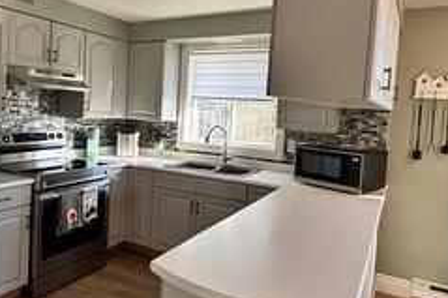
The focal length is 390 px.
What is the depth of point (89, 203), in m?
3.170
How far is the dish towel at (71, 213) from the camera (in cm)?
297.9
